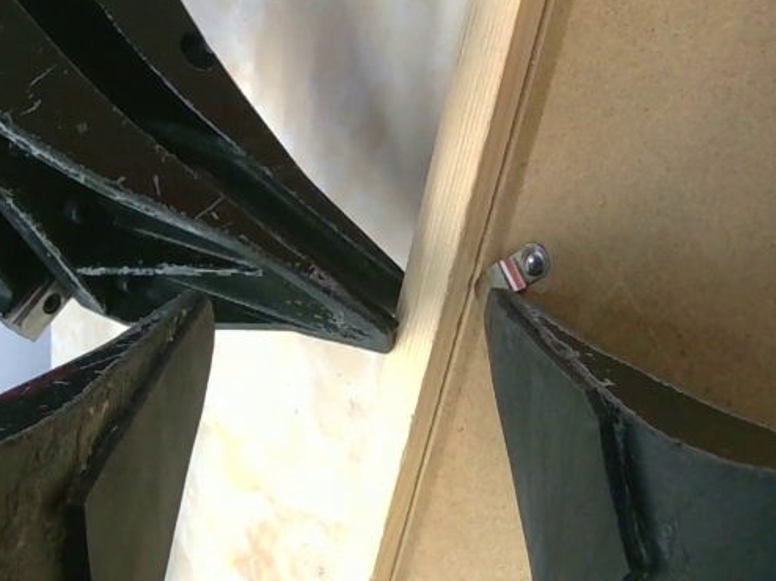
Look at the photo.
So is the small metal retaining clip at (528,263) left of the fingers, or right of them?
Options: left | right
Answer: right
